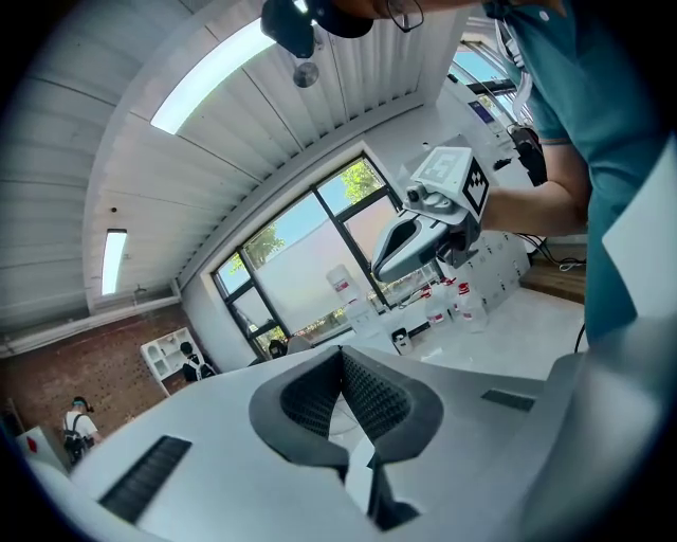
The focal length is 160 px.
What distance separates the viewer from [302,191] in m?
2.495

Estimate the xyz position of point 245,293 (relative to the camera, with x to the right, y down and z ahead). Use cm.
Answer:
(-188.7, 51.4, 296.8)

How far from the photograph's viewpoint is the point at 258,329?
9.774 feet

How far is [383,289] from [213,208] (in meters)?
2.986

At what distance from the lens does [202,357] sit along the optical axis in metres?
2.589

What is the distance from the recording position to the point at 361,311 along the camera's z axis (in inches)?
76.27

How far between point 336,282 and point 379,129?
240.2cm

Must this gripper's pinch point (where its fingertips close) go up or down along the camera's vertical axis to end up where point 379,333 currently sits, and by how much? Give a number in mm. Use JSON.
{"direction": "down", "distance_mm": 786}

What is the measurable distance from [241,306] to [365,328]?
103.04 inches

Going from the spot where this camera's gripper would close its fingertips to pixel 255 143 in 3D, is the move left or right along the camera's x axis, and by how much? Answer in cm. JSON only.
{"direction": "left", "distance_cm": 99.9}

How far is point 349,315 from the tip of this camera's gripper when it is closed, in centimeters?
194.0

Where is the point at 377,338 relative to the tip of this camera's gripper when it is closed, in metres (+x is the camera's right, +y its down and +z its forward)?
(0.490, 0.846, 1.819)

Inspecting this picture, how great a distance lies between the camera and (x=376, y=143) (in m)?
1.989

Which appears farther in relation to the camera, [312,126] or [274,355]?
[274,355]

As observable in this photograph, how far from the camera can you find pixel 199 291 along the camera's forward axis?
273.9 centimetres

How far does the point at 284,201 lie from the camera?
2461mm

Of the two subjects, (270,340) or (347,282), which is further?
(270,340)

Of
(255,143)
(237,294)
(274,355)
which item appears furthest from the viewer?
(237,294)

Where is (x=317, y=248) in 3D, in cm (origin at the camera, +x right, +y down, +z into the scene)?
(-34.5, -34.2, 263.7)

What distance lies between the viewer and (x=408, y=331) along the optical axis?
7.051ft

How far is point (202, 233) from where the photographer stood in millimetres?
2269

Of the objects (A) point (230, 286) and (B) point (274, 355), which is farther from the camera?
(A) point (230, 286)

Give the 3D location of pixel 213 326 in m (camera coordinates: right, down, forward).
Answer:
(-2.657, 1.232, 2.763)

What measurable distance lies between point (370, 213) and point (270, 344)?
116.39 inches

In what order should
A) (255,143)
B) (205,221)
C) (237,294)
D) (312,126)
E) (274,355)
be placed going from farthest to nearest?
(237,294) > (274,355) > (205,221) > (312,126) > (255,143)

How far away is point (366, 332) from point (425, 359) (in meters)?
0.793

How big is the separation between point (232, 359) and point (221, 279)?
1741 mm
